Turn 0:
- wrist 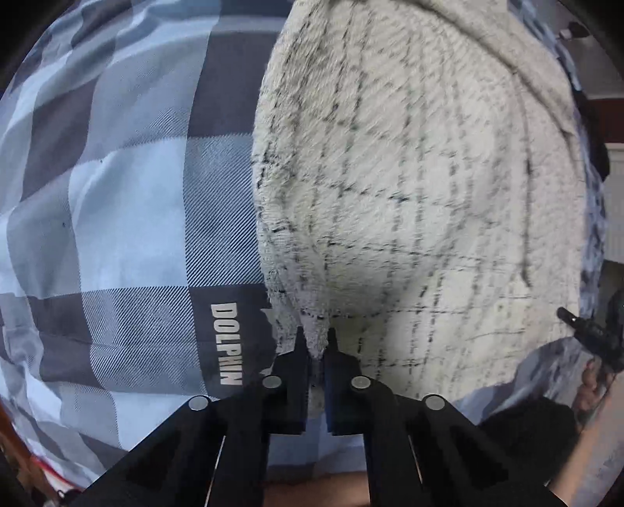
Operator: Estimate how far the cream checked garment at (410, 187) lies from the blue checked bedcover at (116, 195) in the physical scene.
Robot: Somewhere around 156 mm.
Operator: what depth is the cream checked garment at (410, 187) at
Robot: 118 mm or so.
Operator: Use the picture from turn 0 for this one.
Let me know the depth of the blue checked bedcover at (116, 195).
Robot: Its depth is about 87 mm.
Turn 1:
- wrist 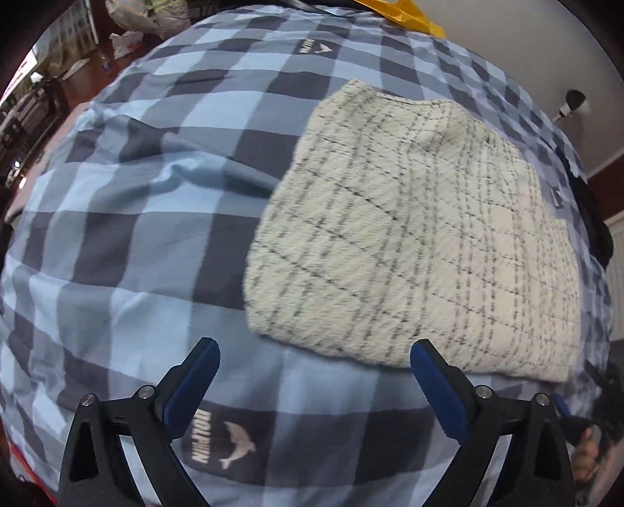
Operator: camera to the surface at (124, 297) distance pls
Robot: Depth: 151 mm.
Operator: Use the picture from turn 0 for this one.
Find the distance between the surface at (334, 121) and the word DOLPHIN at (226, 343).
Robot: Roughly 126 mm in a straight line.
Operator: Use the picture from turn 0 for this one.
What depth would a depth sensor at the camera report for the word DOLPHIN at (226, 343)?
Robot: It's about 115 mm away.
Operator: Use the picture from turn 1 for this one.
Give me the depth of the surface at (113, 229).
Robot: The surface at (113, 229) sits about 162 mm away.
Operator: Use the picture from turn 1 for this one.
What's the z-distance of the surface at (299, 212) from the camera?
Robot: Depth: 181 mm.
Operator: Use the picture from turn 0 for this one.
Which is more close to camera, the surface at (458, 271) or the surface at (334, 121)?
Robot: Should be the surface at (334, 121).
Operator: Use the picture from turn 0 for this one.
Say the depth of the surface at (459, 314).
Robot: Roughly 141 mm.
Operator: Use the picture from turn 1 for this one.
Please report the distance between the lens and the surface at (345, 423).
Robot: 162 mm, roughly.
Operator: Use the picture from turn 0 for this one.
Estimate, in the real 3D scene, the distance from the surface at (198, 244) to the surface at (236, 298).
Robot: Estimated: 32 mm.
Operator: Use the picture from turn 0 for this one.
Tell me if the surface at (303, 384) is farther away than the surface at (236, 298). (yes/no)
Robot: No
